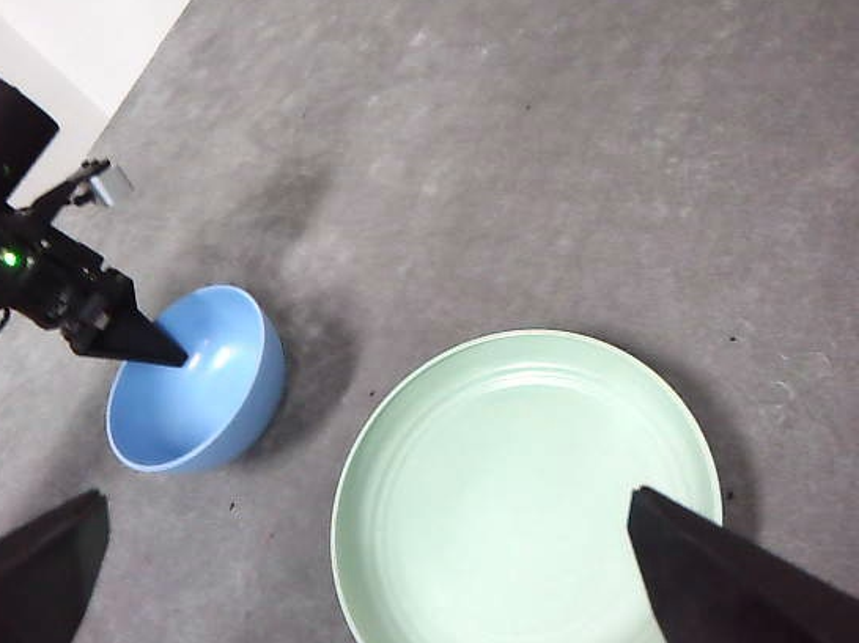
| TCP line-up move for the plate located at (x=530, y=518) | 8.3 cm right, then 14.5 cm down |
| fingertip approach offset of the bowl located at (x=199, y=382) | 36.9 cm |
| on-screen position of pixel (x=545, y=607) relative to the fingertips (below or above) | below |
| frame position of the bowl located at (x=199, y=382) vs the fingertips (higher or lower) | higher |
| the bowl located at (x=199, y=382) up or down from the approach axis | down |
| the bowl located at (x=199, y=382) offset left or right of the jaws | 12.4 cm left |
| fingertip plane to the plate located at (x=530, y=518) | 20.2 cm |
